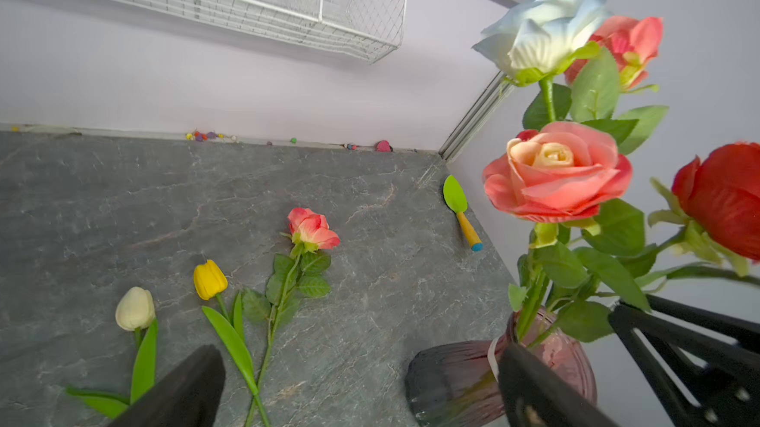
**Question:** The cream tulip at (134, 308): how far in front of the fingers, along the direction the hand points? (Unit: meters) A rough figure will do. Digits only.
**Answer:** 0.18

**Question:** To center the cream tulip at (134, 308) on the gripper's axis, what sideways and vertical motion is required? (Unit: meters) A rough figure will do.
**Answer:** left: 0.25, then down: 0.16

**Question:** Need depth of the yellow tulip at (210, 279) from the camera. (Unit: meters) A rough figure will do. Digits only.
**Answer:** 0.37

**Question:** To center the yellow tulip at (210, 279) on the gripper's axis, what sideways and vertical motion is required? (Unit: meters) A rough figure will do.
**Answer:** left: 0.19, then down: 0.17

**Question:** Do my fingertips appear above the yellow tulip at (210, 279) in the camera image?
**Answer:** no

